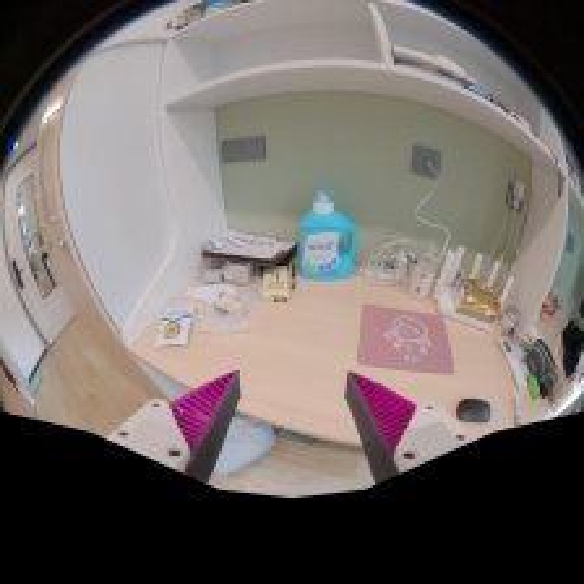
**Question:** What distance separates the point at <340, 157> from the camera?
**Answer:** About 59.9 cm

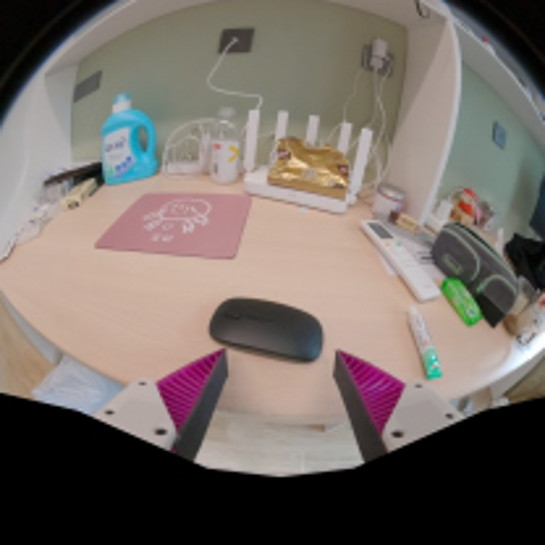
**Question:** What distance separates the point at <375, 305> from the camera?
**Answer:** About 26.9 cm

